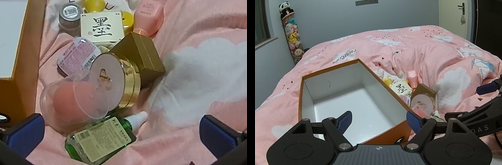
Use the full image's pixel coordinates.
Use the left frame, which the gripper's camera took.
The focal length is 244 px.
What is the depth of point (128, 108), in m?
0.313
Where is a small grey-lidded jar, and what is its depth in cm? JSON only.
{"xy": [69, 16], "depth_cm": 38.8}
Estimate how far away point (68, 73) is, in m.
0.325
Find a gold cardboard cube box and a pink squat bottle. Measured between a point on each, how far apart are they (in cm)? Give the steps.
Gold cardboard cube box: at (143, 56), depth ≈ 30.3 cm
Pink squat bottle: at (151, 14), depth ≈ 38.7 cm
Difference across the image ≈ 7.1 cm
Depth difference = 38.7 - 30.3 = 8.4 cm
Straight-line distance = sqrt(difference across the image^2 + depth difference^2) = sqrt(7.1^2 + 8.4^2) = 11.0 cm
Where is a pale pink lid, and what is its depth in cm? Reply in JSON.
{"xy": [119, 83], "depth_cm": 27.9}
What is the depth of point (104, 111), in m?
0.273
